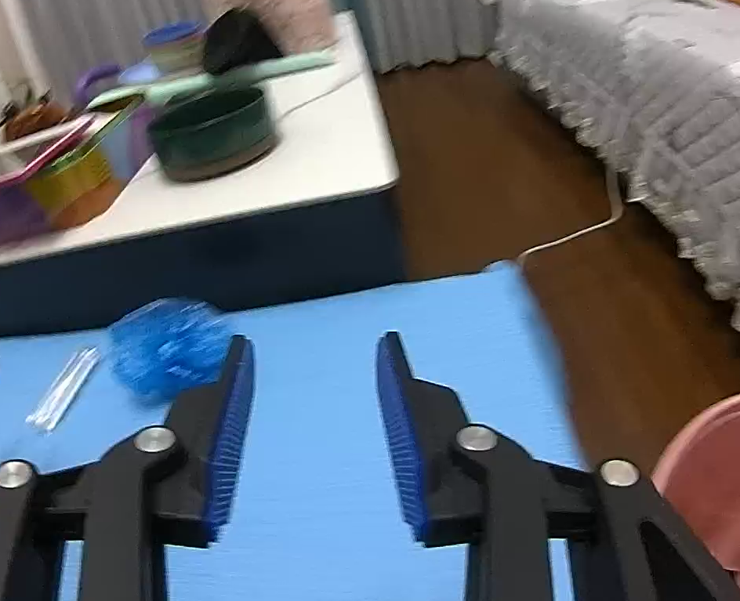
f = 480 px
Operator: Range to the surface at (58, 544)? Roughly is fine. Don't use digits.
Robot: Seven centimetres
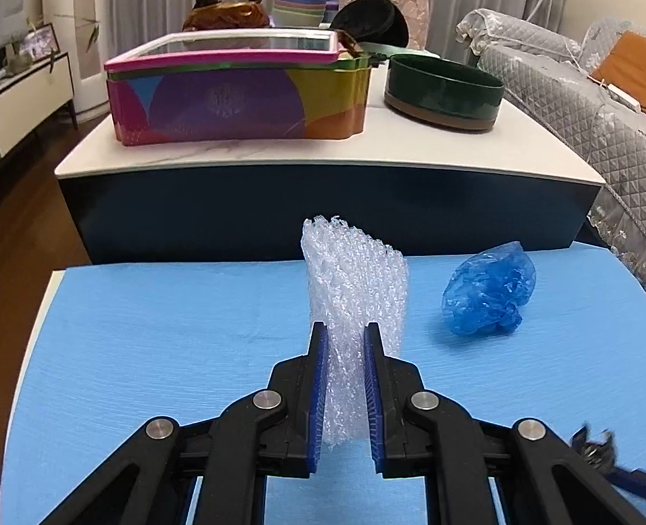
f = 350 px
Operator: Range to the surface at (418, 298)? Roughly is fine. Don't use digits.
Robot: Thirty centimetres
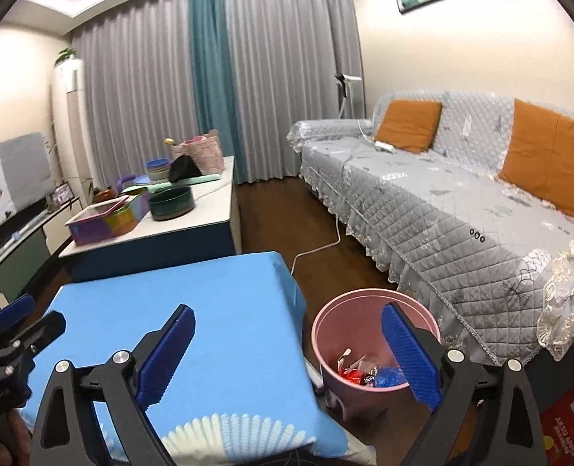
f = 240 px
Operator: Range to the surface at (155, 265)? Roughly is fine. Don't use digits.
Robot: Fifty-eight centimetres
